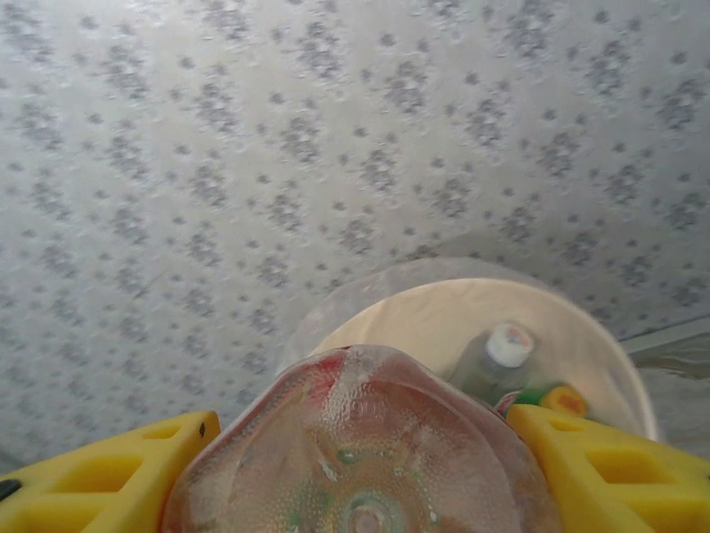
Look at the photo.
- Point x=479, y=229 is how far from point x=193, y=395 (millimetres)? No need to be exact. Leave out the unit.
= 505
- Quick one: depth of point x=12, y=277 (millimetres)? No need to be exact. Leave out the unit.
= 548
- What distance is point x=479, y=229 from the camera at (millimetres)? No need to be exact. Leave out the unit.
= 499
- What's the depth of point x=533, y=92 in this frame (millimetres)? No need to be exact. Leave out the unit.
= 410
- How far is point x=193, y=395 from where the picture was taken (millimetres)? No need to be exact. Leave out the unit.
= 683
